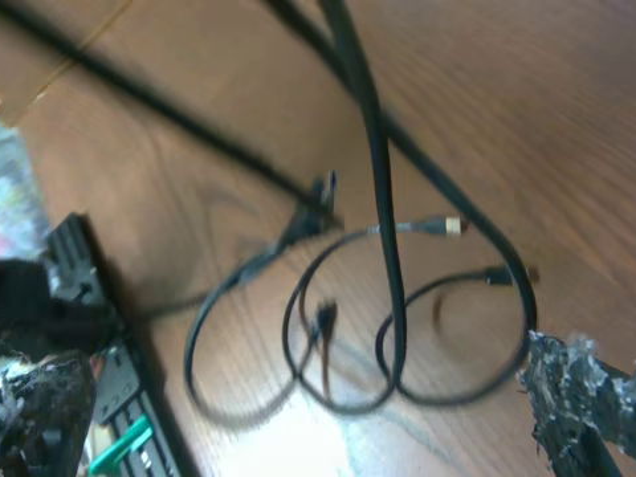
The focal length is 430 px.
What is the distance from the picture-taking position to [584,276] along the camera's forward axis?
340 mm

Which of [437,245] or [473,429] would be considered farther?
[437,245]

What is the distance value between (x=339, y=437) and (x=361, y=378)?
5.3cm

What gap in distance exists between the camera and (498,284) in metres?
0.362

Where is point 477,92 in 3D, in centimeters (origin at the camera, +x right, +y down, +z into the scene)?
(15.8, -14.5, 43.1)

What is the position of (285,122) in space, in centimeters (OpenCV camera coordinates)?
(-3.9, -13.9, 51.5)

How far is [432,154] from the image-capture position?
16.77 inches

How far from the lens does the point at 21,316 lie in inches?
15.64

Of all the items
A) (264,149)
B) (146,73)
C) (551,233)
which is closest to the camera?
(551,233)

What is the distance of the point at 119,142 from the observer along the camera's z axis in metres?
0.634

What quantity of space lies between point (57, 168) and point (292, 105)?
428 millimetres

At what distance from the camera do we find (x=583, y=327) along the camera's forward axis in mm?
329

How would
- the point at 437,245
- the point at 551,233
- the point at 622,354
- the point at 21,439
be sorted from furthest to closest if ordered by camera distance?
1. the point at 437,245
2. the point at 551,233
3. the point at 622,354
4. the point at 21,439

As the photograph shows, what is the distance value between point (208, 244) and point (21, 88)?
56.7 cm

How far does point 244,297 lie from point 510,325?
25.4cm

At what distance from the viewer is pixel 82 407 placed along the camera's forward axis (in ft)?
0.276

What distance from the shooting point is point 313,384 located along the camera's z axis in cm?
39.3

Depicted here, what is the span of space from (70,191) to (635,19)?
2.366ft

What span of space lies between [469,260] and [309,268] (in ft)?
0.497

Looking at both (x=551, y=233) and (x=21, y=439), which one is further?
(x=551, y=233)

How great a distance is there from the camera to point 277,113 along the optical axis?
525 mm

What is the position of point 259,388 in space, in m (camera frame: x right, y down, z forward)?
(-0.057, 0.145, 0.412)

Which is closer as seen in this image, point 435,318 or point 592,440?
point 592,440
